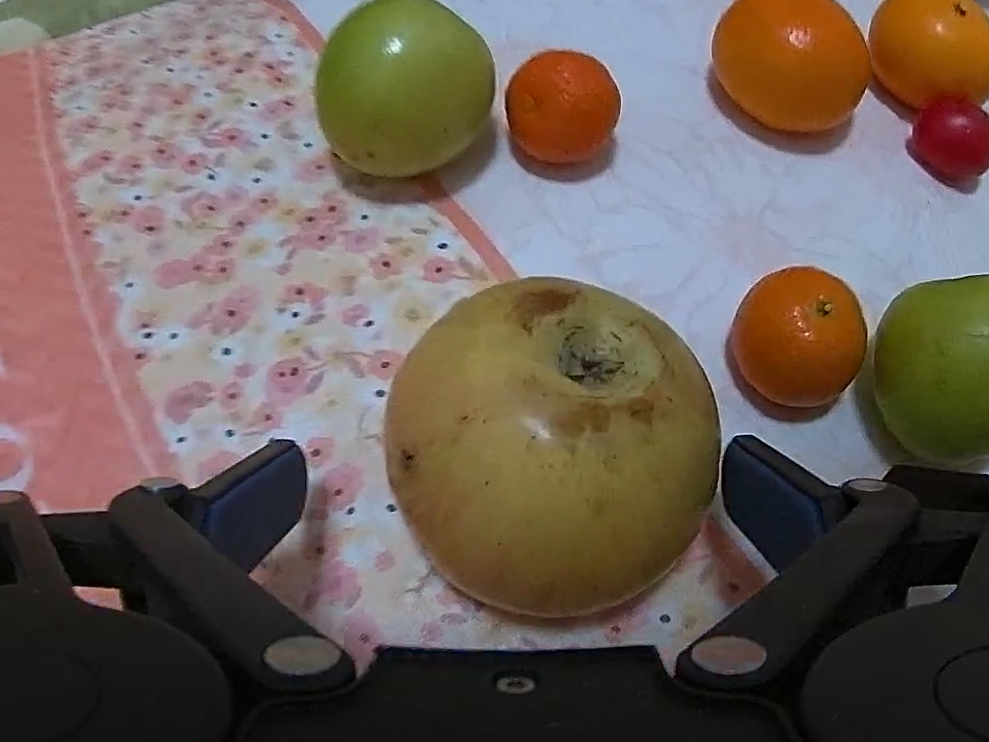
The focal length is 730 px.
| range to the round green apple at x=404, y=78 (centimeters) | 19 |
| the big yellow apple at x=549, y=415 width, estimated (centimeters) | 6 |
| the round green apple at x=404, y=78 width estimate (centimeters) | 5 |
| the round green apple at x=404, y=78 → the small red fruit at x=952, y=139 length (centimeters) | 19 |
